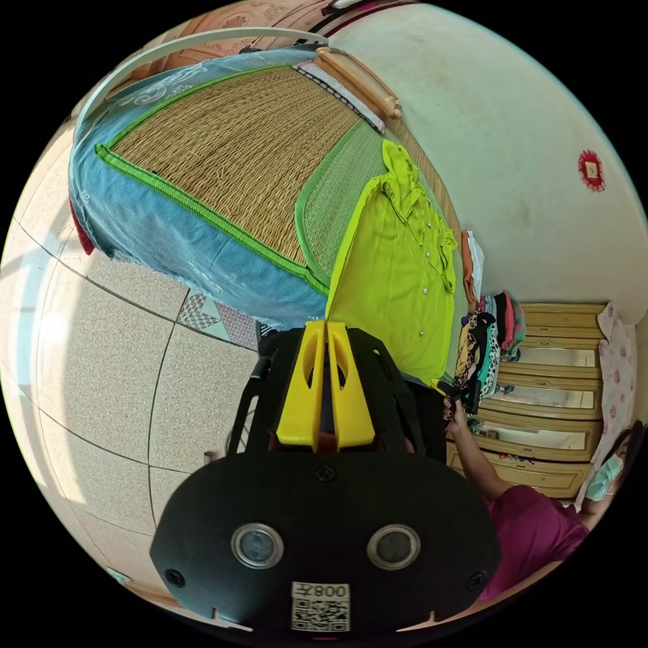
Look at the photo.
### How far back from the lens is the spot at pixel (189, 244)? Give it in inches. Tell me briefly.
Approximately 8.0 inches.

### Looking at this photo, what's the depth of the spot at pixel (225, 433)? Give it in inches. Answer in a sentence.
The depth is 29.7 inches.

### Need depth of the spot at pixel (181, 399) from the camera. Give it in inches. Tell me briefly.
25.1 inches from the camera.

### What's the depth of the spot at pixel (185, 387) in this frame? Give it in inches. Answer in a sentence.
I'd say 25.6 inches.

